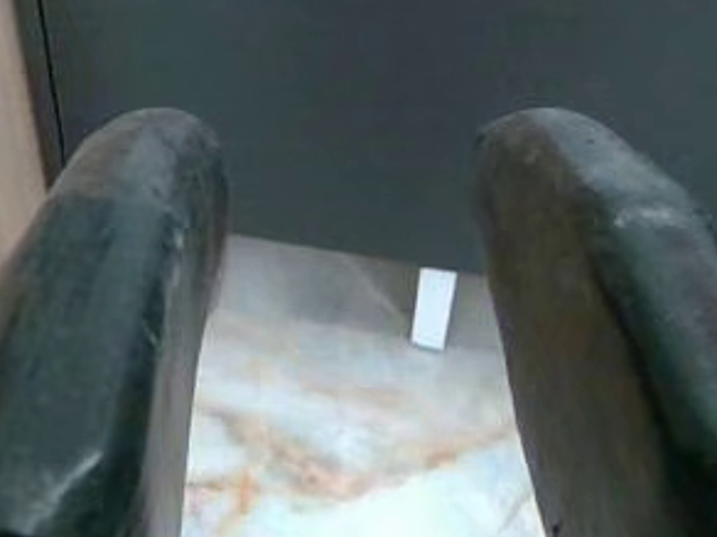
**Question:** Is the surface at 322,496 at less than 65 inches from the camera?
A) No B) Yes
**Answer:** B)

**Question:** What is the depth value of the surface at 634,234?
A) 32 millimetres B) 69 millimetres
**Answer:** B)

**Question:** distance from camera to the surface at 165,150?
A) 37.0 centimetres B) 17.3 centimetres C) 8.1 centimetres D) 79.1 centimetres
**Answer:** C)

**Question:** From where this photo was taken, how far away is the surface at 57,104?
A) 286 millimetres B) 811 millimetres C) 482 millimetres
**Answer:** B)

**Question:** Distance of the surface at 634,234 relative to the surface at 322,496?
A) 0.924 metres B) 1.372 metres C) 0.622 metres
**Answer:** A)

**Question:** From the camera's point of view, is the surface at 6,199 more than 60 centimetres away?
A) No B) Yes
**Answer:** B)

